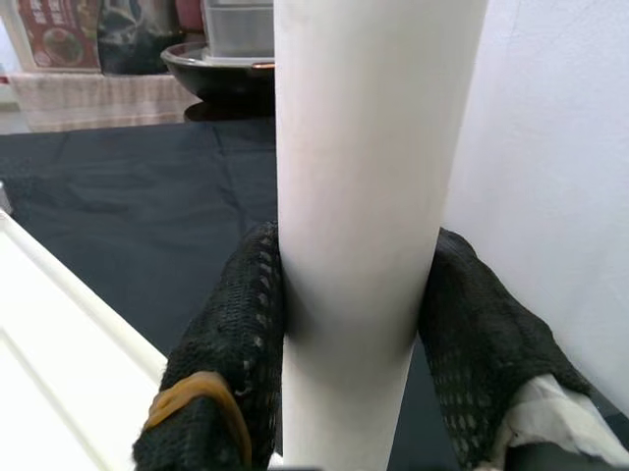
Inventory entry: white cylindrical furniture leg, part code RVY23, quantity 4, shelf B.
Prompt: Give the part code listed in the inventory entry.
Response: The part code is RVY23.

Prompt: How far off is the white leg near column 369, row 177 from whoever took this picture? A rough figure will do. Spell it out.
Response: sixty-three millimetres

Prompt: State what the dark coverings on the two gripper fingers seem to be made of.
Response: Dark knitted or woven fabric

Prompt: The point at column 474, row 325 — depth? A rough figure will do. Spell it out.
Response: sixty-four millimetres

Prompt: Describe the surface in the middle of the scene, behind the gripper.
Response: It is a flat surface that looks covered with black sheet or cloth.

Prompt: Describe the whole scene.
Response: Two gripper fingers in dark, dotted fabric coverings are on either side of a smooth white cylindrical object in the center. A white panel lies at the lower left and a plain white surface rises on the right. In the background, a dark pan-like bowl and some packages sit beyond a black-covered surface.

